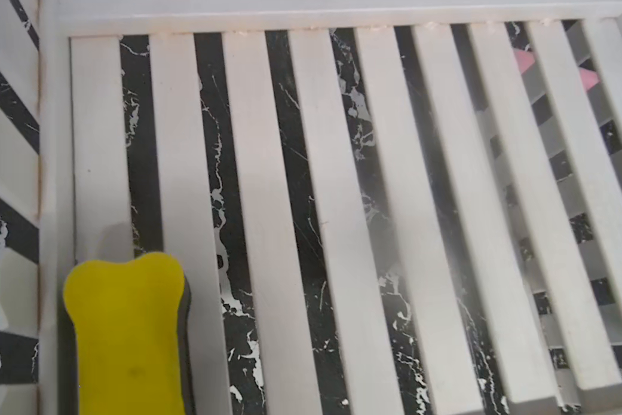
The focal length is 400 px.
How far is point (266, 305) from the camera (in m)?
0.156
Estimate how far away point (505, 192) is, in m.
0.182
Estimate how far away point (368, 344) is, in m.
0.153
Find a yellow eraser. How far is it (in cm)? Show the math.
Location: (126, 302)
Endpoints: (78, 387), (189, 376)
Apparent size = √((189 − 78)² + (387 − 376)²) = 112 px
True size ≈ 3.2 cm
Depth = focal length × true size ÷ apparent size = 400 × 3.2 ÷ 112 = 11.4 cm
